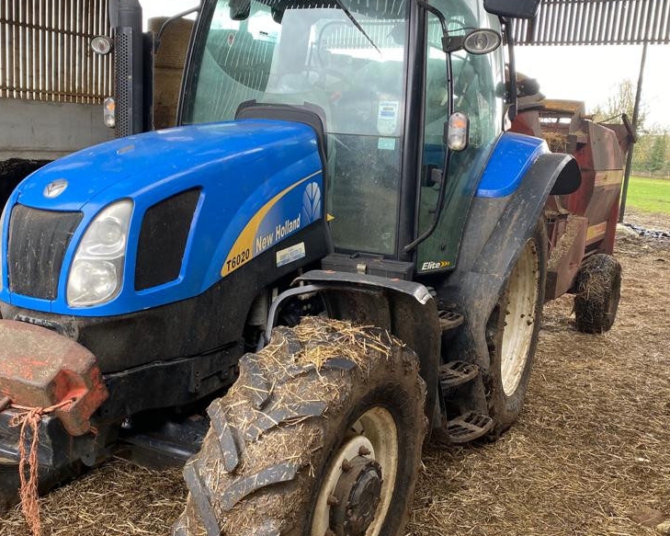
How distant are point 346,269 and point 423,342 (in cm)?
46

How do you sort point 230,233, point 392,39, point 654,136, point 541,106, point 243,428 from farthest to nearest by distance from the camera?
point 654,136, point 541,106, point 392,39, point 230,233, point 243,428

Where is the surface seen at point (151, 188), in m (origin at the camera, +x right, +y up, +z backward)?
(-0.61, 0.26, -2.51)

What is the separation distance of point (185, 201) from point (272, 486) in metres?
1.01

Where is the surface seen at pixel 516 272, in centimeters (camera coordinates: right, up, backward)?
(107, -3, -455)

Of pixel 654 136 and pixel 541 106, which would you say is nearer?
pixel 541 106

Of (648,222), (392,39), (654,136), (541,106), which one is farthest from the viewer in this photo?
(654,136)

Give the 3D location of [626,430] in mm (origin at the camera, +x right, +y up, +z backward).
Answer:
(1765, -986, -4686)

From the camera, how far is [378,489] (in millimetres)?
2692

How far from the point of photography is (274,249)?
120 inches

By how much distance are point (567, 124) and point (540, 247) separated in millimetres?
3338

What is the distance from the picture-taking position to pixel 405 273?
3322 mm

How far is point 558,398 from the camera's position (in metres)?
5.17

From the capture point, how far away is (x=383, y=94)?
333cm

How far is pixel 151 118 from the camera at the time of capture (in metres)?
3.74

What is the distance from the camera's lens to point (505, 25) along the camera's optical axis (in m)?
4.17

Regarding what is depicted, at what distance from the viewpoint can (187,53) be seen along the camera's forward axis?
3.75 m

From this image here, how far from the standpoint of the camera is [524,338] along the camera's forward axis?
468 centimetres

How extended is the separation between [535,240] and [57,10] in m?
10.9

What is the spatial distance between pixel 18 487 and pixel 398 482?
168 centimetres

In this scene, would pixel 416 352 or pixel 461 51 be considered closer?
pixel 416 352

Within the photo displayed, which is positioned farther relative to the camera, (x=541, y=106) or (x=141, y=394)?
(x=541, y=106)

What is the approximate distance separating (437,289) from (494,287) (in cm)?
29
